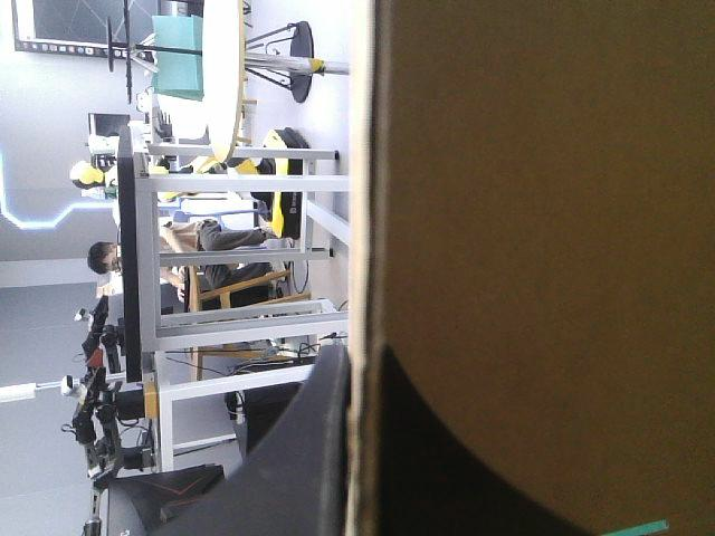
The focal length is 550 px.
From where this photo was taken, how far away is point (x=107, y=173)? ~3.17m
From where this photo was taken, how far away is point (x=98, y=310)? ~2.44m
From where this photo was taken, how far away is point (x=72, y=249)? ~5.44m
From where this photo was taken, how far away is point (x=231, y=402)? ~2.42m
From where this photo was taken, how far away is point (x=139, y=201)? ~1.75m
